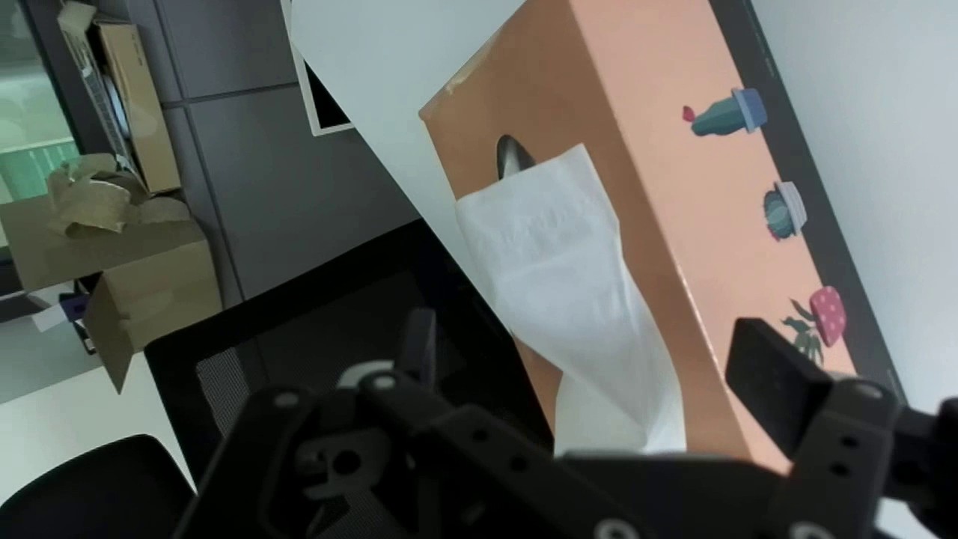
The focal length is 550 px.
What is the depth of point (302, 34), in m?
0.629
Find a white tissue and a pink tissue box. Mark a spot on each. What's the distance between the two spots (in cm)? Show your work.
White tissue: at (569, 291), depth: about 18.1 cm
Pink tissue box: at (667, 218), depth: about 19.5 cm
Gap across the image: about 4.5 cm
Depth gap = 19.5 - 18.1 = 1.4 cm
Straight-line distance = sqrt(gap across the image^2 + depth gap^2) = sqrt(4.5^2 + 1.4^2) = 4.7 cm
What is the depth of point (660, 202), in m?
0.195
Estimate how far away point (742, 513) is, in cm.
8.4
